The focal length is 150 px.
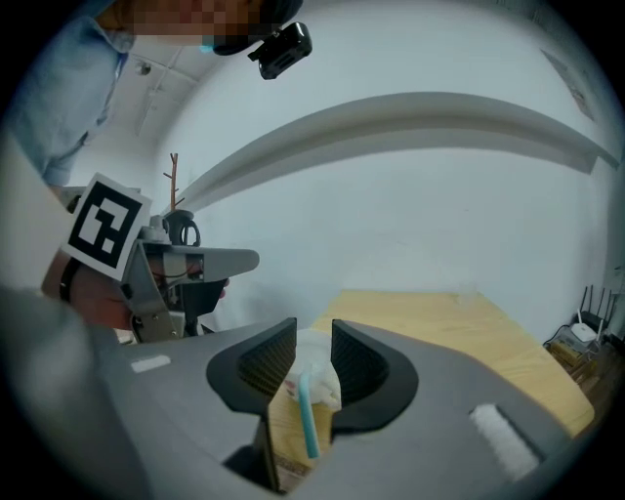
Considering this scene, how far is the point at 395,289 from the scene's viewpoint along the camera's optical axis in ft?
1.737

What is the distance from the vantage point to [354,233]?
1.894ft

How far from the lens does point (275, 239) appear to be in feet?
2.434

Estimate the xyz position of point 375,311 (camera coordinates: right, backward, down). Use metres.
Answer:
(0.192, -0.418, 0.196)

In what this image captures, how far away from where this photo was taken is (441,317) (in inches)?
12.26

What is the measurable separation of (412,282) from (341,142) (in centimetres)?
65.2

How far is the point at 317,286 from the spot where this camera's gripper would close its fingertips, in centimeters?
57.9

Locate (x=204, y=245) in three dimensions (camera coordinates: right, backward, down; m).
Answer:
(-0.906, -1.065, -0.019)

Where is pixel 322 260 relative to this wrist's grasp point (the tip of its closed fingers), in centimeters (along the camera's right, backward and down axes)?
(4.7, -54.0, 0.2)

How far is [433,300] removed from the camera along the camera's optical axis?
411 millimetres

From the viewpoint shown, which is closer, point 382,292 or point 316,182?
point 382,292

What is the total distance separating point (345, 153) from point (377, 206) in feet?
0.870

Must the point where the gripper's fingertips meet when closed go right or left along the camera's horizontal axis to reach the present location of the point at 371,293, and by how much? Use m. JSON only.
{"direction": "right", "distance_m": 0.235}

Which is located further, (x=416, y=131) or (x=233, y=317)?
(x=233, y=317)

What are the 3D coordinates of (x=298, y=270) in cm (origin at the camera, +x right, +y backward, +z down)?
(-7.4, -70.4, 11.2)

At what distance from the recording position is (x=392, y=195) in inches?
19.81

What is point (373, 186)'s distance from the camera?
1.728ft

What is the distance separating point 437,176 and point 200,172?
1290 mm

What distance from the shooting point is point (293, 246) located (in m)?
0.702

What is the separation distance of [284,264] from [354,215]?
16.18 inches

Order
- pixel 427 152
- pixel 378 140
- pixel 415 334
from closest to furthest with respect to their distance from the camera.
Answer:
1. pixel 415 334
2. pixel 427 152
3. pixel 378 140

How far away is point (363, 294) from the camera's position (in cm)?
54.6

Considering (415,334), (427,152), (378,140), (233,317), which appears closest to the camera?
(415,334)

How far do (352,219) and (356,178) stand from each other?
0.169m

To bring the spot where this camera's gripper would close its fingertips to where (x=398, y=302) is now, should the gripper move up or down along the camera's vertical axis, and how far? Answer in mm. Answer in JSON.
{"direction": "down", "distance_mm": 133}

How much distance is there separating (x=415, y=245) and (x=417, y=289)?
17.3cm

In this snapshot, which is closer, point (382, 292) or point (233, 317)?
point (382, 292)
